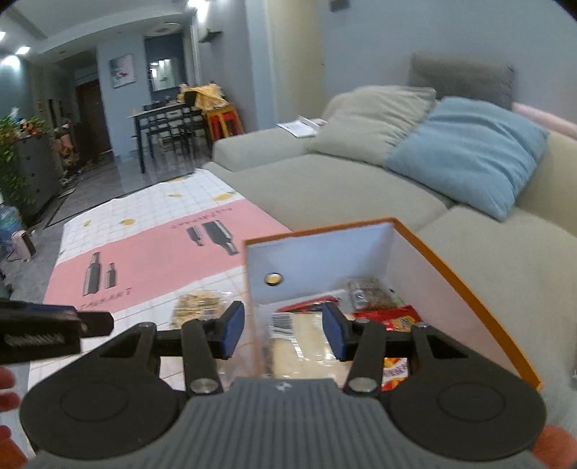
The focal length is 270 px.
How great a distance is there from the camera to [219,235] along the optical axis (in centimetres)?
58.5

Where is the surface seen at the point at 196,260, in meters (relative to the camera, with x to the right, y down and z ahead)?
(-0.170, 0.031, 0.507)

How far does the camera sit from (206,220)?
65.1 cm

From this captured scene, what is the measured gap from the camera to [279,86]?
2374 millimetres

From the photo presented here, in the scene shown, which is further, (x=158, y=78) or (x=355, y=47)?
(x=158, y=78)

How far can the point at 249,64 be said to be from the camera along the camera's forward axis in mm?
2189

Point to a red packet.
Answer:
[391,318]

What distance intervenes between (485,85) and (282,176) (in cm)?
85.6

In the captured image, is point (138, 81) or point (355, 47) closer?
point (355, 47)

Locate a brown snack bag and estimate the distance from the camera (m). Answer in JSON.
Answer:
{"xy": [367, 292], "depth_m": 0.358}

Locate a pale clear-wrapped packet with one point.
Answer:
(302, 343)

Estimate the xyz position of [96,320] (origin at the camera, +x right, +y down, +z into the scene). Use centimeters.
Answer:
(-12.1, 4.9, 13.9)

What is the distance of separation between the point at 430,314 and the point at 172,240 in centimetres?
53.1

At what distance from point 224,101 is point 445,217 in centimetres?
274.9

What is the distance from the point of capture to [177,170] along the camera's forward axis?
2803 mm

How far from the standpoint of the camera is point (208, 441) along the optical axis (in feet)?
0.127

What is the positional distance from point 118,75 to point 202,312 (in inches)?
203.41

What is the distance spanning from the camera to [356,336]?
0.093m

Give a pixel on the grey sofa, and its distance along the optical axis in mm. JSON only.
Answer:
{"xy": [324, 188], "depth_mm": 745}

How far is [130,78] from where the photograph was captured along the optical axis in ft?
11.659

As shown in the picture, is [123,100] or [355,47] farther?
[123,100]
